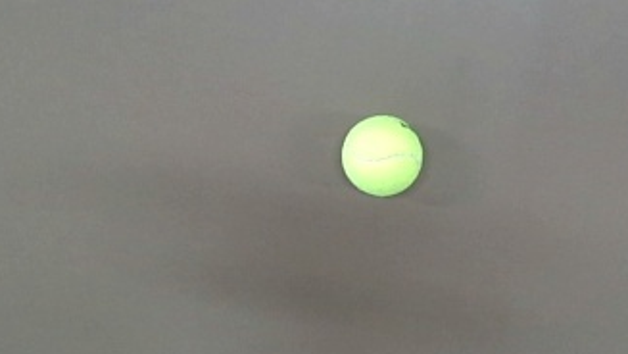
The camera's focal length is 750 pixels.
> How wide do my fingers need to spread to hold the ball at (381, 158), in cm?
6.7 cm, roughly.
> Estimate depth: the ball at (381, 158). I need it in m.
0.594 m from the camera.
